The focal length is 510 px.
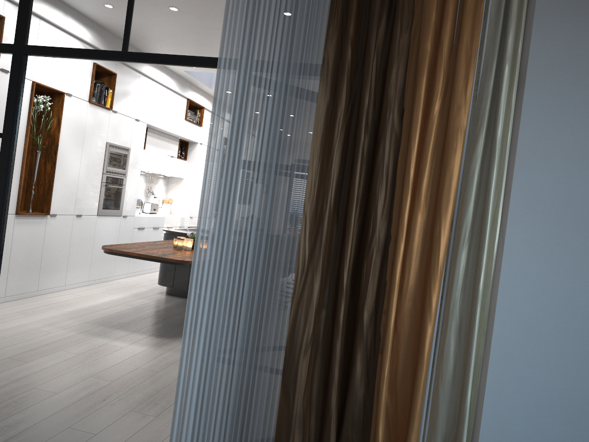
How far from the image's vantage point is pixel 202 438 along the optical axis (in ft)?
7.86

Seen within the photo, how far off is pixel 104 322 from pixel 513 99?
4484 mm

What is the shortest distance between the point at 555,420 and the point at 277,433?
115cm

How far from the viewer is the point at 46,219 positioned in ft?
19.5

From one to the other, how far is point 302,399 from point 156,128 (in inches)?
273

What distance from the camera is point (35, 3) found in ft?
9.71

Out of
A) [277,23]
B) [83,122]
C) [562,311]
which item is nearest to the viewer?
[562,311]

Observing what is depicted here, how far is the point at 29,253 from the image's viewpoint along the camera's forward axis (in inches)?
226

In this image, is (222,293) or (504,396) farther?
(222,293)

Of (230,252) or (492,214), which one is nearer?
(492,214)

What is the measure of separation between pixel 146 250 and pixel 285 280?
3.15 metres

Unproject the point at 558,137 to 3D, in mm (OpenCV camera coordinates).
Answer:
(1106, -292, 2133)

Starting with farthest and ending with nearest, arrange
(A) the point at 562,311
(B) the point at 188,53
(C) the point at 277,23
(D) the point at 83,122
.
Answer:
(D) the point at 83,122, (B) the point at 188,53, (C) the point at 277,23, (A) the point at 562,311

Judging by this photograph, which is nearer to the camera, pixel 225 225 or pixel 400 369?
pixel 400 369

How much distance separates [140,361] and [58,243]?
2.71 m

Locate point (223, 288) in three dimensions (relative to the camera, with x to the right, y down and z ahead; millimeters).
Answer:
(-335, 379, 2404)

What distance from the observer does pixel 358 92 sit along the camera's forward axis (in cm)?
222

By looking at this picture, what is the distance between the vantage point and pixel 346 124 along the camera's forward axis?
7.23 feet

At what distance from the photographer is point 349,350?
2.20 metres

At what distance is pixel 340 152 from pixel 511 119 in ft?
2.35

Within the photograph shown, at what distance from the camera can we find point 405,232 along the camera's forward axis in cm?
212

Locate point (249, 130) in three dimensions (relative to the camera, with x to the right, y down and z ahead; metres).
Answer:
(-0.21, -0.36, 2.40)

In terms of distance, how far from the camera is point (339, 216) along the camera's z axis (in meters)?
2.21
